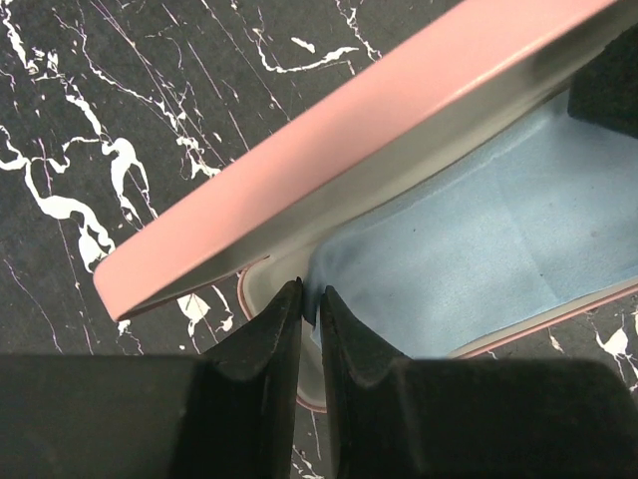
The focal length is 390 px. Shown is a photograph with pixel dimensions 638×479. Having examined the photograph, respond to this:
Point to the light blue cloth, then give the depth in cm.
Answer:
[479, 240], 14.0 cm

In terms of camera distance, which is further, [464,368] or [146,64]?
[146,64]

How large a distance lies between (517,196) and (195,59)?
5.52 inches

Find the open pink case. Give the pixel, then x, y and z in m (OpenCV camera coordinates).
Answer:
(330, 171), at (0.004, -0.013, 0.074)

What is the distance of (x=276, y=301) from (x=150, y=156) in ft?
0.342

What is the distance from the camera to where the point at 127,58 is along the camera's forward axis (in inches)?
6.92

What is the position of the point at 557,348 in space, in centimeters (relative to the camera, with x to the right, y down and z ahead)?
(9.3, 4.0, 14.6)

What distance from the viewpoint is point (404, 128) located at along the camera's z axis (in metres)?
0.070

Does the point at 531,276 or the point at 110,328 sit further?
the point at 110,328

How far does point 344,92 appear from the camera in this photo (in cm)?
7.2

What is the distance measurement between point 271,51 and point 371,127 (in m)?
0.107

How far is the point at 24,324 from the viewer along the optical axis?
215 mm

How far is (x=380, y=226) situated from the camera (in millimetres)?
149

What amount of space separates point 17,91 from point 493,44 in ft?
0.737

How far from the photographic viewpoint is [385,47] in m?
0.147

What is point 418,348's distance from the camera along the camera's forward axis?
155 mm

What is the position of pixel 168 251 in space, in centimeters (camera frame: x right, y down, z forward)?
(-3.2, 0.2, 8.8)

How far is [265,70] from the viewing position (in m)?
0.160

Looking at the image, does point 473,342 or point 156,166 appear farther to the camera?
point 156,166
